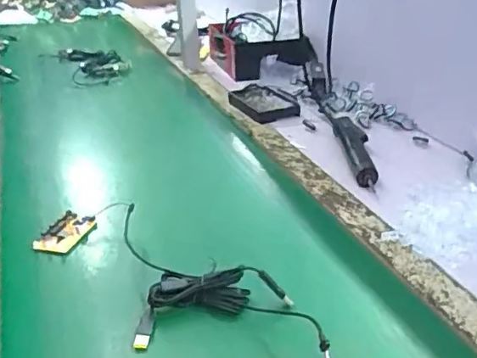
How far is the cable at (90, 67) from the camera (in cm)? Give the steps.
Edge pixels: (39, 56), (124, 59)
Physical size ~ 21.7 cm
Size in the image = sqrt((124 - 39)**2 + (59 - 56)**2) = 85 px
Focal length ~ 520 px
Depth = focal length * physical size / size in the image = 520 * 21.7 / 85 = 132.8 cm
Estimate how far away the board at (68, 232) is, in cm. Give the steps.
Edge pixels: (32, 248), (95, 217)
Physical size ~ 8.8 cm
Size in the image = sqrt((95 - 32)**2 + (248 - 217)**2) = 70 px
Depth = focal length * physical size / size in the image = 520 * 8.8 / 70 = 65.4 cm
